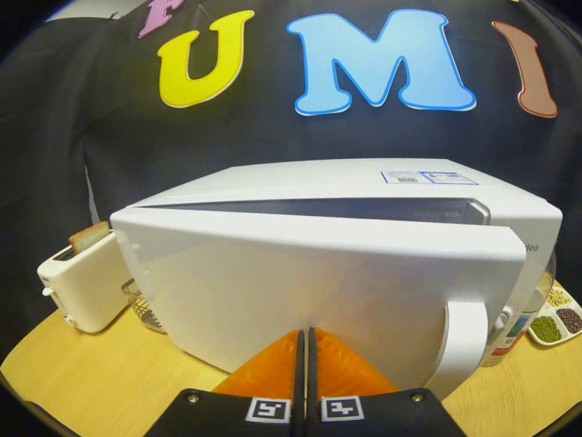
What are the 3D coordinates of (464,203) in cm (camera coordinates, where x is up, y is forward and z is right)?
(1.3, 13.8, 11.4)

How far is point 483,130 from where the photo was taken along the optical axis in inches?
13.68

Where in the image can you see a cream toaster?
(83,284)

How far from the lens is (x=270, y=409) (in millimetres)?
58

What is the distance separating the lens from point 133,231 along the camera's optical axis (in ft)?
0.617

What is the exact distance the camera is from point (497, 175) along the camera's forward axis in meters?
0.368

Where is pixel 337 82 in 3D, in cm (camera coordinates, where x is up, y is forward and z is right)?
(30.7, 42.0, 8.5)

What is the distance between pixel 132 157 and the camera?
0.635 meters

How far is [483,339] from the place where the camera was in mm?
75

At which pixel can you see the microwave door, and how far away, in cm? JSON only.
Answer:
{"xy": [317, 292], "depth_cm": 12.3}

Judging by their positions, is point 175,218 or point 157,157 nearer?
point 175,218

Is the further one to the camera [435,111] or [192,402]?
[435,111]

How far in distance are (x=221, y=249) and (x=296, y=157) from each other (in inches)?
15.94

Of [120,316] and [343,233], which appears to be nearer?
[343,233]

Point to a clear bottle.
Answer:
(520, 322)

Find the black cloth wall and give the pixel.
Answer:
(41, 138)

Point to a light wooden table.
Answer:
(94, 388)

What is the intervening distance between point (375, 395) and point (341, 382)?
23 millimetres

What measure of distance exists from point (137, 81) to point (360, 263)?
2.802 ft

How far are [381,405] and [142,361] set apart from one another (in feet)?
1.288

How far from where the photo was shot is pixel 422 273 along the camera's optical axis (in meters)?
0.096

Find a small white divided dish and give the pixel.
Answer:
[560, 318]

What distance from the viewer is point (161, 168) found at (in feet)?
2.034
